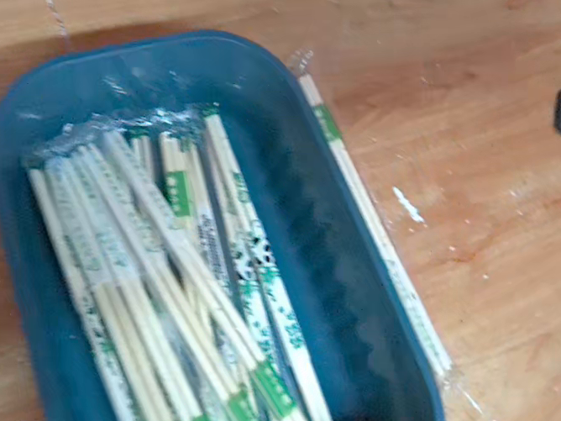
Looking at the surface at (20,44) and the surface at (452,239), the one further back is the surface at (452,239).
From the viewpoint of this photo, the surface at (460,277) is 15.1 in away.
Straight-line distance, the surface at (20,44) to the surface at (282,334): 9.0 in.
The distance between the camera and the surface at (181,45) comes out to 11.8 in.
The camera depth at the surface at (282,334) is 12.6 in.
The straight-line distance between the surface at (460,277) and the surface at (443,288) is 0.6 in.
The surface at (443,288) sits 14.8 in from the camera.
